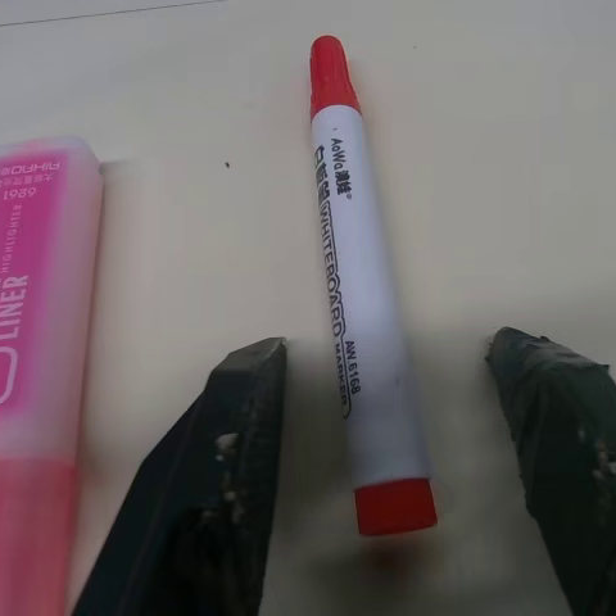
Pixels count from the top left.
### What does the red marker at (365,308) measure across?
Best guess: 14 millimeters.

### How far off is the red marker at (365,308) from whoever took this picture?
About 99 millimeters.

